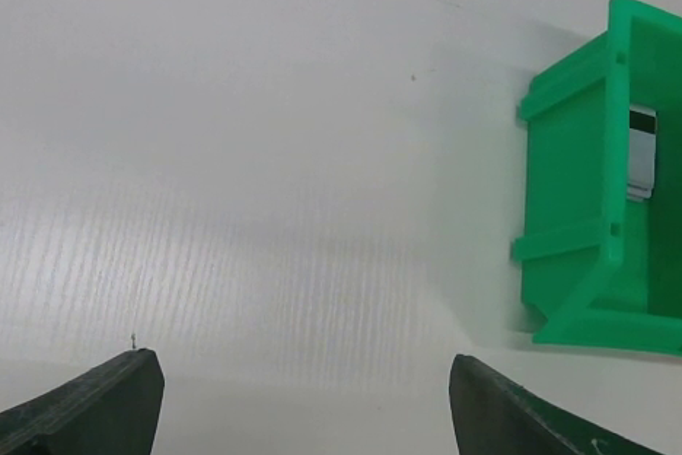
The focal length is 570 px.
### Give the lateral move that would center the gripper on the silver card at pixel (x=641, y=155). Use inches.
Right: 8.3 in

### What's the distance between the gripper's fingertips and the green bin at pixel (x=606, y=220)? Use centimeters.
19.5 cm

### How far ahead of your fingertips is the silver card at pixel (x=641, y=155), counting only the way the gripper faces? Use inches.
8.9 in

